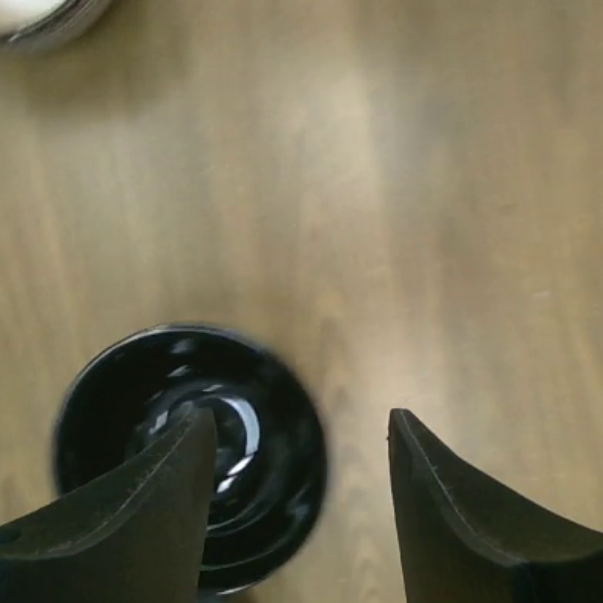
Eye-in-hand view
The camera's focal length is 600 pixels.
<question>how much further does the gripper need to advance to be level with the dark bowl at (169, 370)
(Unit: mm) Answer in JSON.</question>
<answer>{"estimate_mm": 85}</answer>
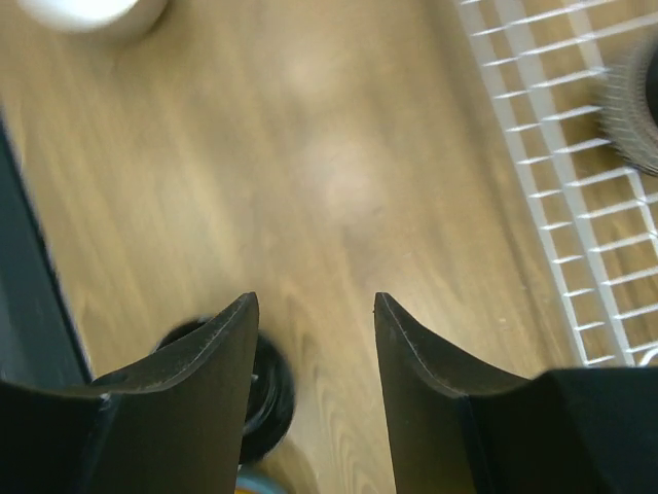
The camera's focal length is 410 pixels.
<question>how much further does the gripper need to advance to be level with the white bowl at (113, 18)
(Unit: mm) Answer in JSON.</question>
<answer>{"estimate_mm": 256}</answer>
